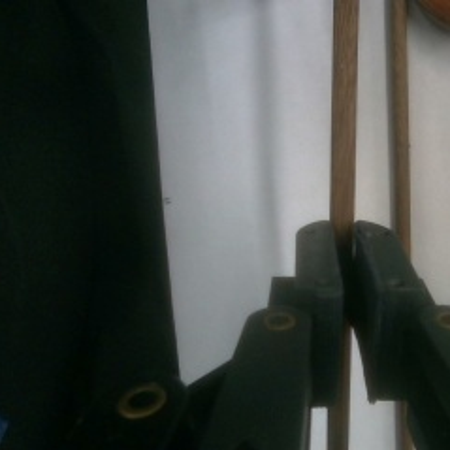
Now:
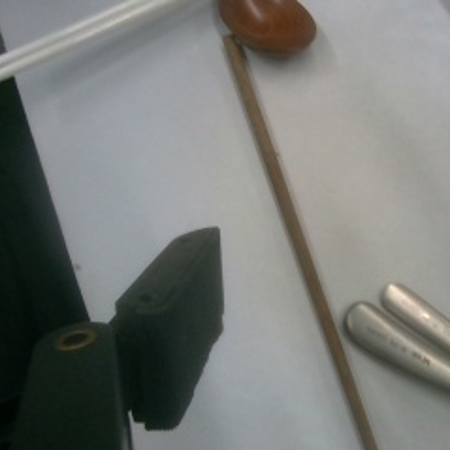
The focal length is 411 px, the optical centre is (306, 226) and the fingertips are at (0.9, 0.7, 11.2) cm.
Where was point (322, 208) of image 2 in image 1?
[437, 221]
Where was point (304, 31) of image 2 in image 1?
out of view
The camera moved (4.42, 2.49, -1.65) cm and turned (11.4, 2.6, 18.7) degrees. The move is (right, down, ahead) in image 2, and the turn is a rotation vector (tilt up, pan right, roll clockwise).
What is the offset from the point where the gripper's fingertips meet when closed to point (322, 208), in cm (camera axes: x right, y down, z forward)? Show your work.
Match in image 1: (437, 221)
Lens distortion: small
With the camera's turn undone = (437, 221) rotated by (-11.4, -2.6, -18.7) degrees = (423, 263)
Shift in x = 423 - 322 = 101 px
Pixels from centre = 423 - 306 = 117 px
Depth = (focal length * move right - pixels from centre * move ahead) / shift = (411 * 4.42 - 117 * (-1.65)) / 101 = (1816.62 - (-193.05)) / 101 = 2009.67 / 101 = 19.9 cm
Right of the camera = (x - centre x) * depth / focal length = (322 - 306) * 19.9 / 411 = 0.8 cm
Down from the camera = (y - centre y) * depth / focal length = (208 - 226) * 19.9 / 411 = -0.9 cm
Offset = (right, down, depth) - fingertips = (0.8, -0.9, 19.9) - (0.9, 0.7, 11.2) = (-0.1, -1.6, 8.7) cm
Between the fingers? no
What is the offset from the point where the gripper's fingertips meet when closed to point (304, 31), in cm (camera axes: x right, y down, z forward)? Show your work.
Match in image 1: out of view, so can't triangulate
Depth by eye: about 20.9 cm
Right of the camera = (x - centre x) * depth / focal length = (304 - 306) * 20.9 / 411 = -0.1 cm
Down from the camera = (y - centre y) * depth / focal length = (31 - 226) * 20.9 / 411 = -9.9 cm
Offset = (right, down, depth) - fingertips = (-0.1, -9.9, 20.9) - (0.9, 0.7, 11.2) = (-1.0, -10.6, 9.7) cm
Between the fingers? no
